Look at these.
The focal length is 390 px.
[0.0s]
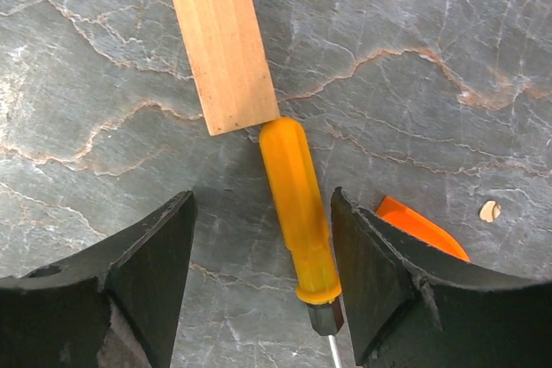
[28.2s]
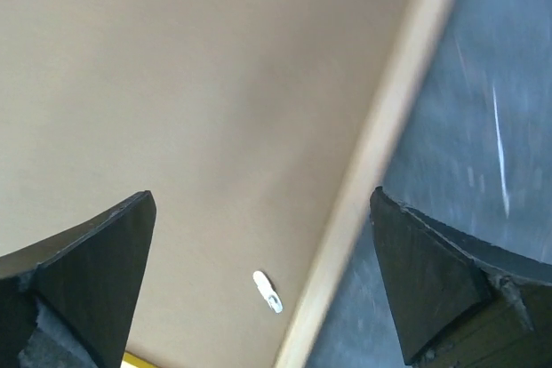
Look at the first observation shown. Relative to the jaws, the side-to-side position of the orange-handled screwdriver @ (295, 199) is 1.3 centimeters to the right.
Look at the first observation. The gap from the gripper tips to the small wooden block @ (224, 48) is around 5.9 centimeters.
